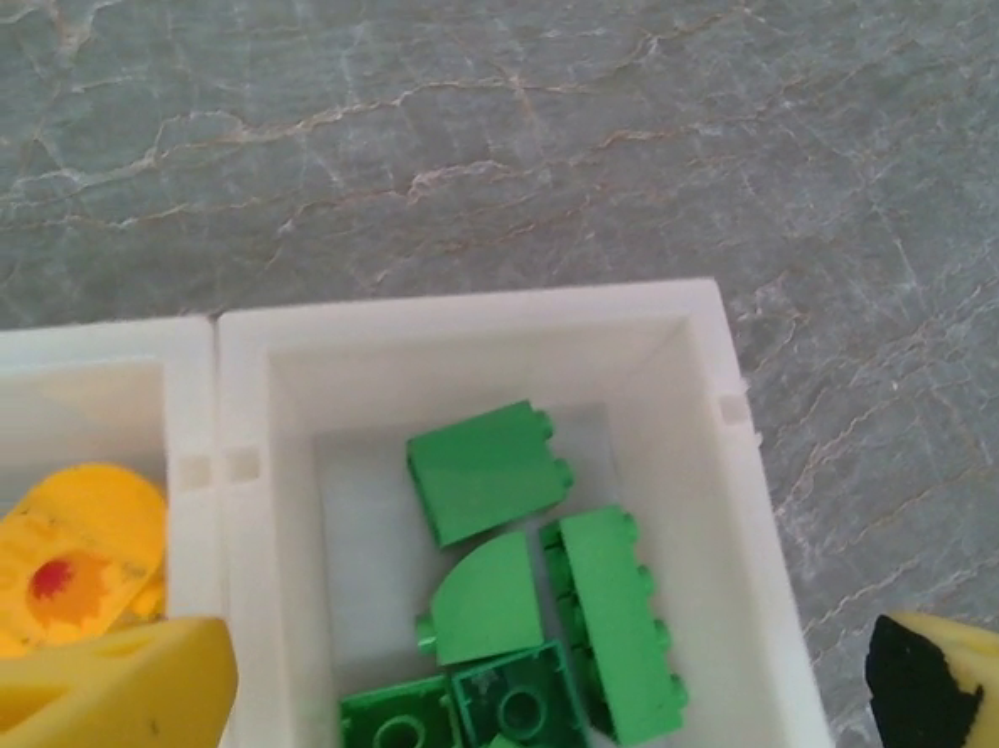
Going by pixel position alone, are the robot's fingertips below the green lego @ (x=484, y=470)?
Yes
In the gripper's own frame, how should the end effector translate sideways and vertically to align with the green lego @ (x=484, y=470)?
Left 16mm, down 27mm
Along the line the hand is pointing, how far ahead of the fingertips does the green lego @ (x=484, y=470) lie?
About 92mm
